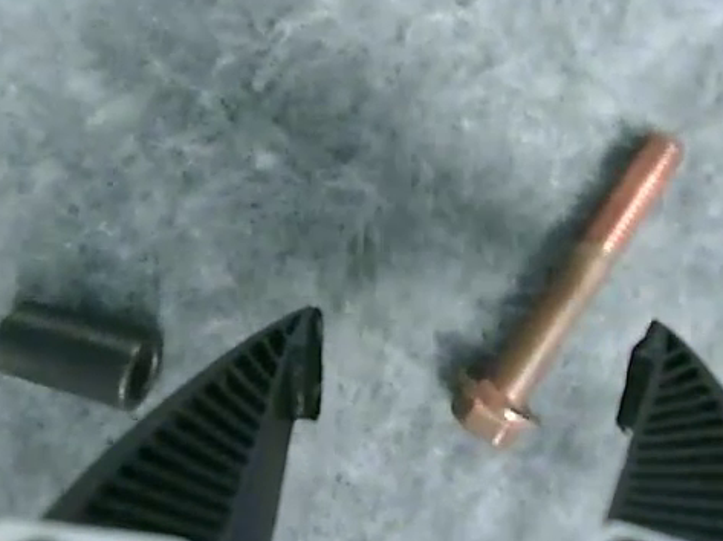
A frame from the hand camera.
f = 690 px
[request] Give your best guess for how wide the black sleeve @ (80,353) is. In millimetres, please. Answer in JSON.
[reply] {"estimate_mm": 18}
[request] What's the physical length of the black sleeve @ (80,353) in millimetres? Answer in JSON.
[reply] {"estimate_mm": 37}
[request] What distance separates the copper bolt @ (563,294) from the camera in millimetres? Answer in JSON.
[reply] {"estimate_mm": 146}
